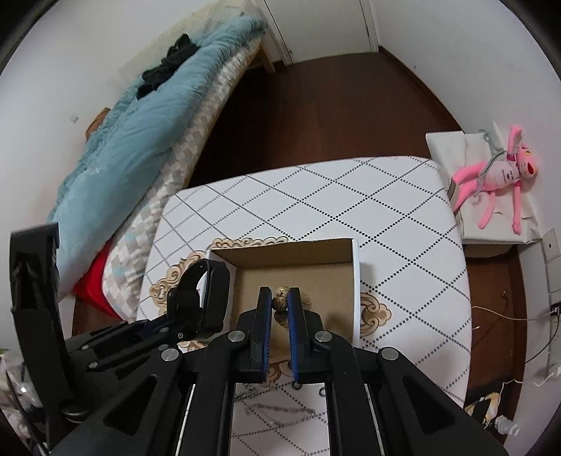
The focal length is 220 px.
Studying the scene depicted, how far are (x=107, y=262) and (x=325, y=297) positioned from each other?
1.616 feet

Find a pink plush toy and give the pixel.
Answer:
[498,175]

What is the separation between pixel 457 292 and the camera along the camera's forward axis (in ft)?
0.641

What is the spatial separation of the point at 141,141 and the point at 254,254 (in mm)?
450

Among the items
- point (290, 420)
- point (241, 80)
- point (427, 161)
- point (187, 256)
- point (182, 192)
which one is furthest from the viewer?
point (241, 80)

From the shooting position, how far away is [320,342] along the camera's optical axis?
7.6cm

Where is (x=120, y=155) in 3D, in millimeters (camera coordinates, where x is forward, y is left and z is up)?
(402, 392, 205)

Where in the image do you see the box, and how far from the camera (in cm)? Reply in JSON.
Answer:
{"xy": [284, 251], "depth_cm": 24.7}

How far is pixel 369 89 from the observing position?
1.050 metres

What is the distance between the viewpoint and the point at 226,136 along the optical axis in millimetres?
1264

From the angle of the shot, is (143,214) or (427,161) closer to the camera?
(427,161)

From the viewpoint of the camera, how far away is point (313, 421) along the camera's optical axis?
0.633 ft

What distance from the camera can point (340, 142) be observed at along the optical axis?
0.933m

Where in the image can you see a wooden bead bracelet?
[281, 298]

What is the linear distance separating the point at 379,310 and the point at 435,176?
22.5 centimetres

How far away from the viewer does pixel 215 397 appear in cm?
4.8

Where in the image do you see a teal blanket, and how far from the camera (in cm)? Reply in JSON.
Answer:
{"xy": [140, 123], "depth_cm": 44.7}

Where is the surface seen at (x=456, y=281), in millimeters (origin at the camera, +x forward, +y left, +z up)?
(201, -225, -54)

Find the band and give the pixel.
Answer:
[210,281]

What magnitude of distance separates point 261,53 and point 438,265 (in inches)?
80.25

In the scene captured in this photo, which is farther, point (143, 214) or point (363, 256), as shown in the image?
point (143, 214)

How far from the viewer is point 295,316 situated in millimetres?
96
